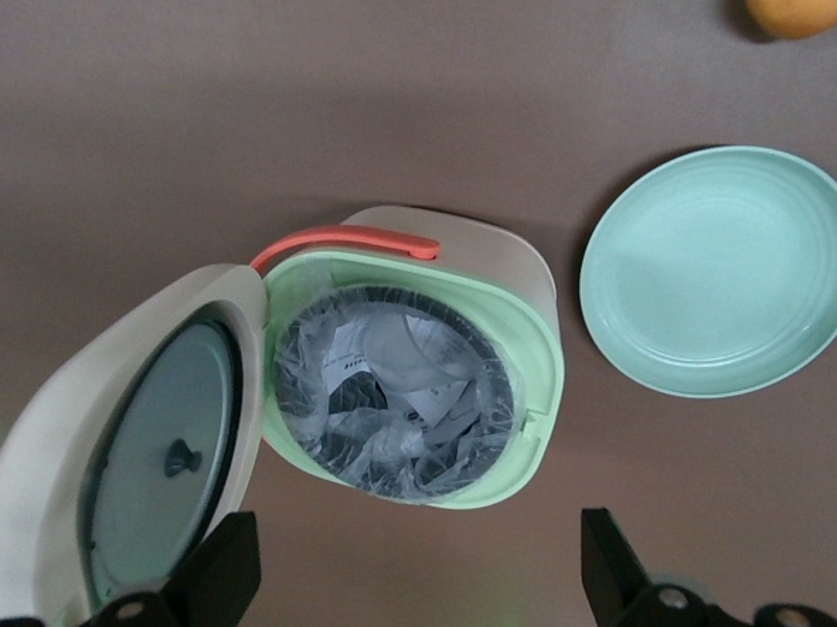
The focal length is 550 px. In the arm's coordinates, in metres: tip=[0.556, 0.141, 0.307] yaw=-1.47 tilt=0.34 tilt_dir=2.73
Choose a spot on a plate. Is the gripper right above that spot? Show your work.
Plate: pixel (722, 276)
Where the gripper would land: (488, 303)
Offset right in the picture ≈ 0.164 m
Offset up in the picture ≈ -0.039 m (as if seen from straight overhead; perspective puts the point's pixel above the landing spot)
Picture right, in the arm's axes = (cos(yaw), sin(yaw)) = (cos(-1.47), sin(-1.47)) = (0.101, -0.995)
Picture up, in the arm's axes = (-sin(yaw), cos(yaw)) = (0.995, 0.101)
Move = offset right × picture right + offset up × picture up = 0.164 × (0.101, -0.995) + (-0.039) × (0.995, 0.101) = (-0.022, -0.167) m
New position = tip + move = (0.556, 0.141) + (-0.022, -0.167) = (0.534, -0.026) m
Length of the move = √((-0.022)² + (-0.167)²) = 0.168 m
Lined up (within 0.02 m)? 0.168 ≥ 0.02, so no
